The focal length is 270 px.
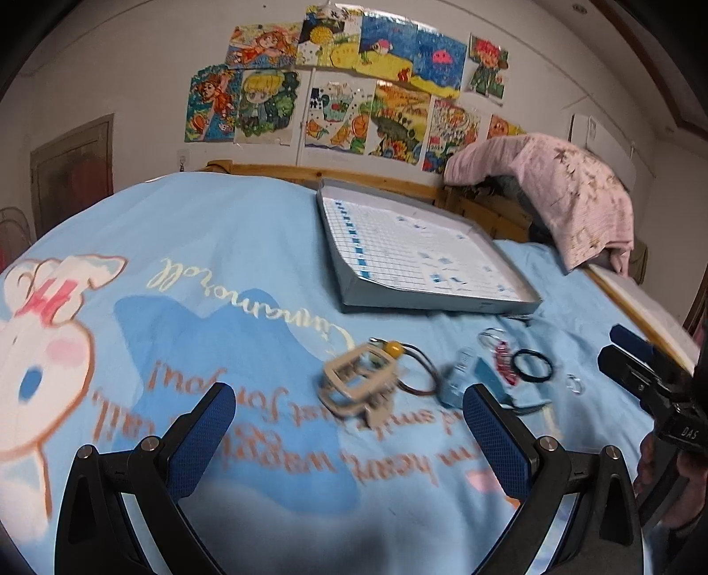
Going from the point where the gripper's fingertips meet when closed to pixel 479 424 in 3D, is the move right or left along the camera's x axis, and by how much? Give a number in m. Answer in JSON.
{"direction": "right", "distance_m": 0.051}

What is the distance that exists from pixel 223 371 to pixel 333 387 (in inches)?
3.20

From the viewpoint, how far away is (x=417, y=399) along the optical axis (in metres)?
0.218

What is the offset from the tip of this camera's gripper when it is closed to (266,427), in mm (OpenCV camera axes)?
(-53, 41, 26)

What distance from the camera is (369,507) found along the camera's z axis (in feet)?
0.436

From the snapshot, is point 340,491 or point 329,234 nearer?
point 340,491

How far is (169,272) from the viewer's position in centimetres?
19.1

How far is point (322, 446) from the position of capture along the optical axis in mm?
164

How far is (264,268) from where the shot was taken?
265 mm

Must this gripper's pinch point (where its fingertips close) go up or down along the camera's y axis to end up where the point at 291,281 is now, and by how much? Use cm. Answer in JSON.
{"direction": "up", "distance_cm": 6.2}

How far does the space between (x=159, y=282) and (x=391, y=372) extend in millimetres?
196

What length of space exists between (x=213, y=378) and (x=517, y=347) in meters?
0.336

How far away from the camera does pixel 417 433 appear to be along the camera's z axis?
188 millimetres

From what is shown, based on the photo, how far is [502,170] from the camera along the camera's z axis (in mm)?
693

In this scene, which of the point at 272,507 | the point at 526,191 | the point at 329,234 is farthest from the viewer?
the point at 526,191

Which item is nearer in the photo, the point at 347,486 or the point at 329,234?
the point at 347,486

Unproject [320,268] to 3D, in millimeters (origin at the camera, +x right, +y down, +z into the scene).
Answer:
(-33, -45, 307)

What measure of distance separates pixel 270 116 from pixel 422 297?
1096 mm

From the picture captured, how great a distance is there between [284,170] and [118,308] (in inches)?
42.35

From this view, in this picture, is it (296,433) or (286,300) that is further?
(286,300)

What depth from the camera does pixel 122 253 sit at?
0.193 meters

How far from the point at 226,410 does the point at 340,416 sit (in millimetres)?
109

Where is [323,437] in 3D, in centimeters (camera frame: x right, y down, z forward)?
(-1.8, 8.7, 17.0)

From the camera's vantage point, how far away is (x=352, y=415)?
0.643 feet

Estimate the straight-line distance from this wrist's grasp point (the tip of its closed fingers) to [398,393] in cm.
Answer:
10.5

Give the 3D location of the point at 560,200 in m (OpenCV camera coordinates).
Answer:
(0.544, -0.278, 0.504)

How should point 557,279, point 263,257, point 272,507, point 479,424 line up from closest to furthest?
1. point 479,424
2. point 272,507
3. point 263,257
4. point 557,279
